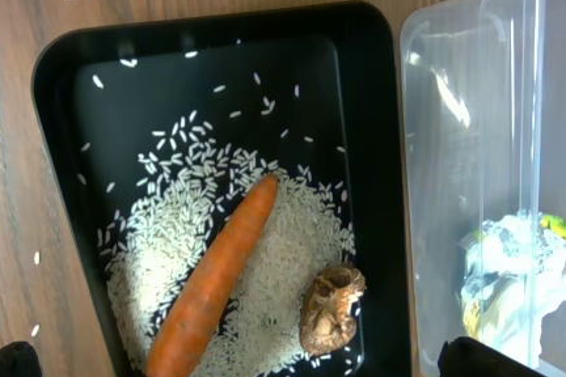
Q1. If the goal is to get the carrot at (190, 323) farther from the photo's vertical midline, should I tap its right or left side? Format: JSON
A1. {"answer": "right"}

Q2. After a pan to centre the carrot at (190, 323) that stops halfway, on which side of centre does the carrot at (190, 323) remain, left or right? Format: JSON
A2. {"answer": "left"}

